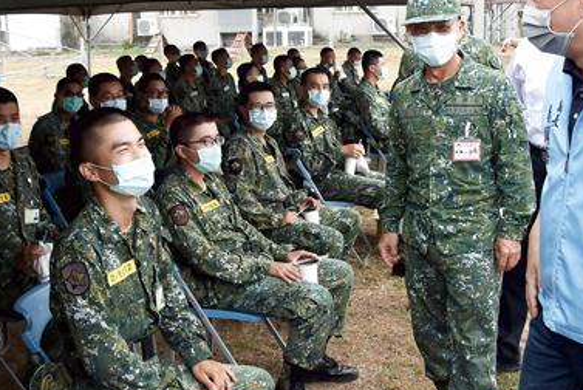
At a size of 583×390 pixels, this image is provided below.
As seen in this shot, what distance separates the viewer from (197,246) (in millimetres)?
3975

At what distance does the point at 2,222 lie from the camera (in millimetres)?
4688

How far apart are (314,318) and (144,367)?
1444mm

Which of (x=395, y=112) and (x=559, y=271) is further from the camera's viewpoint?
(x=395, y=112)

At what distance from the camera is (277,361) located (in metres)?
4.72

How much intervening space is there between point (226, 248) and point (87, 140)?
1.36 metres

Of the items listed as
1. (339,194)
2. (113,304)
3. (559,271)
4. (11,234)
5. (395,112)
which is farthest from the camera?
(339,194)

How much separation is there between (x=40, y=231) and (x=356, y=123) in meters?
5.01

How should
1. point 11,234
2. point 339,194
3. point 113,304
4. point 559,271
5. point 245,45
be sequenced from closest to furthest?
point 559,271, point 113,304, point 11,234, point 339,194, point 245,45

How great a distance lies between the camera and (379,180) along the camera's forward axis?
269 inches

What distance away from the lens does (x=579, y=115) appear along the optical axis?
215 cm

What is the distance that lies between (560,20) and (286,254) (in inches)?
106

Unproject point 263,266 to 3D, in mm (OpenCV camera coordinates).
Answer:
(-154, 405, 4162)

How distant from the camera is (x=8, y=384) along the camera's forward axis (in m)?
4.48

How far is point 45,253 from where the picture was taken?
4.39m

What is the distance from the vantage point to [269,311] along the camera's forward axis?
4.03 m

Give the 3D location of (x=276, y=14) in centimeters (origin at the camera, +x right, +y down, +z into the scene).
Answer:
(-56, -682, 2808)

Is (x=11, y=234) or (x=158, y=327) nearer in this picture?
(x=158, y=327)

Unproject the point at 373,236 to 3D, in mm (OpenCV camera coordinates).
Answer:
(803, 400, 7161)

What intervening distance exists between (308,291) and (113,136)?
5.03ft

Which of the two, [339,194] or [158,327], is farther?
[339,194]

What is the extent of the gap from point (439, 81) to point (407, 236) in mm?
739

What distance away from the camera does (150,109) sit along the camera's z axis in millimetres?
7525
